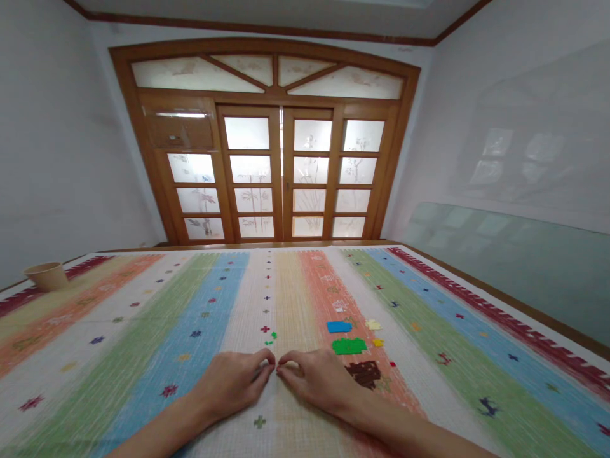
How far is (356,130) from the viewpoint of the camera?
198.9 centimetres

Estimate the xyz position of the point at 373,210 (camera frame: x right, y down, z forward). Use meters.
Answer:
(0.848, -0.311, 2.518)

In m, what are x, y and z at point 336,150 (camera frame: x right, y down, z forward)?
(0.317, -1.071, 2.050)

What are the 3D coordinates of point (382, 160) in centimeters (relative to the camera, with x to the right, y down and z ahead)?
(84.0, -98.4, 219.2)

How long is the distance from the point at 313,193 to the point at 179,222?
168.4cm

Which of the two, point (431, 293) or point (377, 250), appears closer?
point (431, 293)

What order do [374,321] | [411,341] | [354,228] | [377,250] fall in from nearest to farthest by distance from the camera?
[411,341]
[374,321]
[377,250]
[354,228]

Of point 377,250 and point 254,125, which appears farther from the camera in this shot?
point 254,125

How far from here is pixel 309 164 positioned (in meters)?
2.119

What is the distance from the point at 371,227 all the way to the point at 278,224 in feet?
3.998

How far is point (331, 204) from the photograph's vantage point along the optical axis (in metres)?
2.421

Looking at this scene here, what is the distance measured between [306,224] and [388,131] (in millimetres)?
1558

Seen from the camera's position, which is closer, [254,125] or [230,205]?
[254,125]

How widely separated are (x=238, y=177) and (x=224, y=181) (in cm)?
16.5

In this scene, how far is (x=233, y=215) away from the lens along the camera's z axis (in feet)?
7.750

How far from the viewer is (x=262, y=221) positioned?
2449 millimetres

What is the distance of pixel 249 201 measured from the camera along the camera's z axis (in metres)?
2.277

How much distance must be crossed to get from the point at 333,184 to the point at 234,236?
149.9 cm

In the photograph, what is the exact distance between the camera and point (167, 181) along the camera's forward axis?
203.1cm

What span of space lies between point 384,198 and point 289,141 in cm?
139.0

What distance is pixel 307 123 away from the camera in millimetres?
1926

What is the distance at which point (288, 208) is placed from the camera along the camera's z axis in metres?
2.386

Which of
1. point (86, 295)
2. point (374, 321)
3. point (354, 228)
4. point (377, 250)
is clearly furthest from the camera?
point (354, 228)
